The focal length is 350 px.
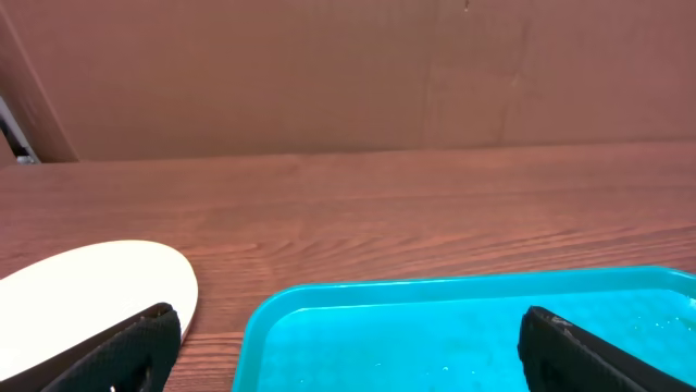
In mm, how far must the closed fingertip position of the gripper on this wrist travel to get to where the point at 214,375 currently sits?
216

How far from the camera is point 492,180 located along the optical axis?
51.7cm

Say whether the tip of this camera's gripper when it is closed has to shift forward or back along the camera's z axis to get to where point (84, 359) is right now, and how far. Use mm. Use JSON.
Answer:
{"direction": "back", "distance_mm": 32}

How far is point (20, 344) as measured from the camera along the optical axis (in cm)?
28.1

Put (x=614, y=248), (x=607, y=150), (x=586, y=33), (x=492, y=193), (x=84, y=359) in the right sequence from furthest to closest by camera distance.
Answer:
(x=607, y=150)
(x=586, y=33)
(x=492, y=193)
(x=614, y=248)
(x=84, y=359)

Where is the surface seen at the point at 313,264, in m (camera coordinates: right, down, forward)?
(-0.037, 0.069, 0.366)

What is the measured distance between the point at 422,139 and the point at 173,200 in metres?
0.41

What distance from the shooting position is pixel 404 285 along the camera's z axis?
0.31 meters

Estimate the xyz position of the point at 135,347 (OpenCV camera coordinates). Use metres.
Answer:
(-0.047, 0.033, 0.077)

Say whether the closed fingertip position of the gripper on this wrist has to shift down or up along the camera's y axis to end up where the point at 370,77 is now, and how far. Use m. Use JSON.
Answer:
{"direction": "up", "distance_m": 0.222}

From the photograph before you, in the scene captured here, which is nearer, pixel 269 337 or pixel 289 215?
pixel 269 337

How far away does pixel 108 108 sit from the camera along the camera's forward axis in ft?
1.91

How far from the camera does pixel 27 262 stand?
14.84 inches

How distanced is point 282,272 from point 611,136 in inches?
25.21

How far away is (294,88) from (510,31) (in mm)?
343

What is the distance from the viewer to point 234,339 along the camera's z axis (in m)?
0.29

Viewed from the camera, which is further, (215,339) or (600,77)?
(600,77)

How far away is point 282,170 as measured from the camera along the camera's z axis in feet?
1.84

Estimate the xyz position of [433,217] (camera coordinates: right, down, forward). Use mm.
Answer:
(103, 25, 438)

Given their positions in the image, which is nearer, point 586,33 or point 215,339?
point 215,339

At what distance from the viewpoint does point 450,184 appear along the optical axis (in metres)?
0.51

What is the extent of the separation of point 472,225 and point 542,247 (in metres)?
0.08

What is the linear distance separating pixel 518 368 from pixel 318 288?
6.58 inches

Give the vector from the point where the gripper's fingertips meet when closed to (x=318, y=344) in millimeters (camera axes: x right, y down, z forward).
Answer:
(-24, 83, 183)

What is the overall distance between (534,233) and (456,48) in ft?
1.00

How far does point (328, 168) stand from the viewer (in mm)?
561

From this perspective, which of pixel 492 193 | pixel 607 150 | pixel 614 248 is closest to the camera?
pixel 614 248
